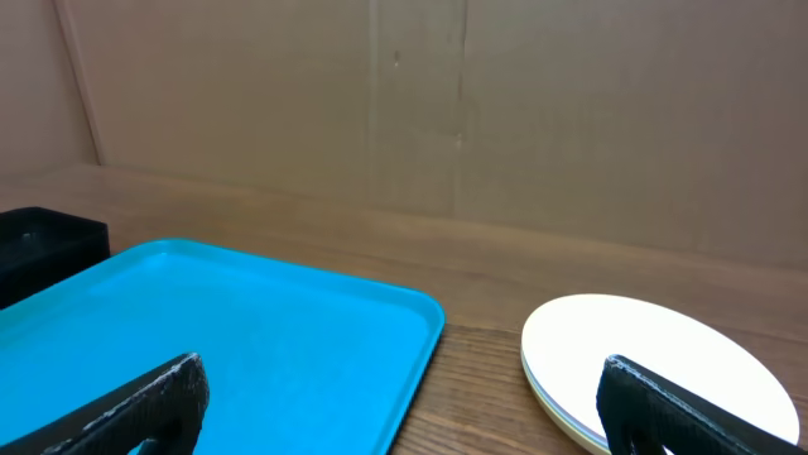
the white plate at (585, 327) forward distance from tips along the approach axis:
24.2 cm
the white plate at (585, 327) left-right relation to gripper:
right
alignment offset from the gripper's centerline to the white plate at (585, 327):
right: 17.4 cm / down: 17.8 cm
